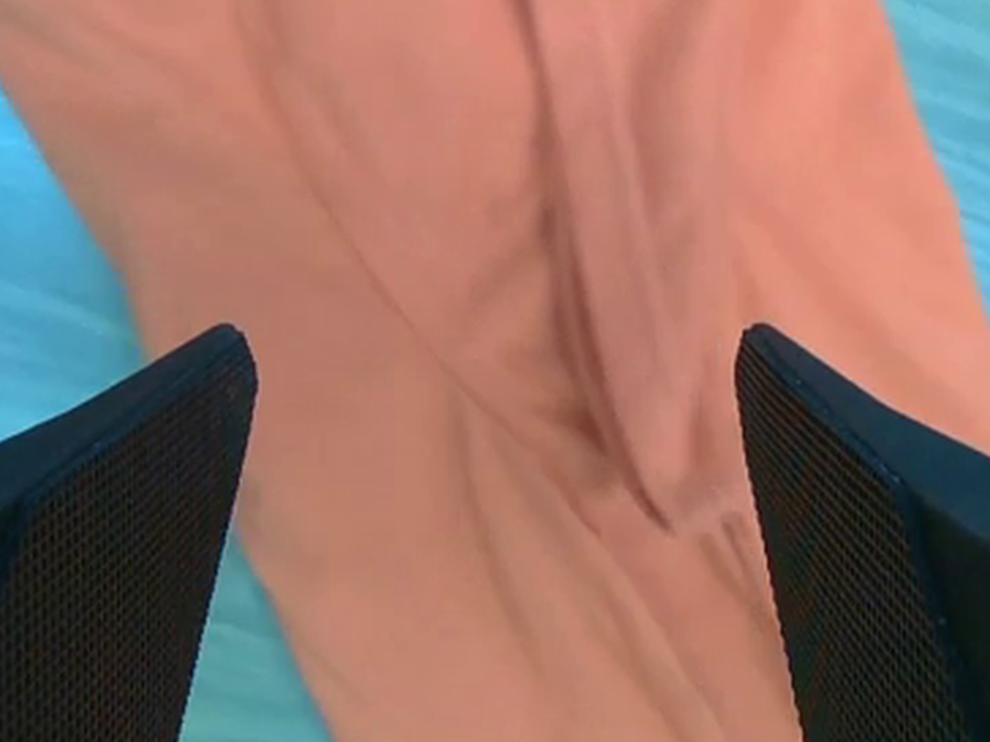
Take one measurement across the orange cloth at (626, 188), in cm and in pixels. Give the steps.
True span ≈ 22.0 cm
Edge pixels: (149, 341), (911, 98)
Span in the image = √((911 - 149)² + (341 - 98)²) = 800 px
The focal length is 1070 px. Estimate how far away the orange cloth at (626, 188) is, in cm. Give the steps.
Distance = focal length · true span / span in the image = 1070 · 22.0 / 800 = 29.4 cm
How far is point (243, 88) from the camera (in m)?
0.263
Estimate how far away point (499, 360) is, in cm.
28.4
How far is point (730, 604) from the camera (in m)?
0.301
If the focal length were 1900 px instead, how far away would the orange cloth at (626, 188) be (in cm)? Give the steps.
Distance = focal length · true span / span in the image = 1900 · 22.0 / 800 = 52.2 cm
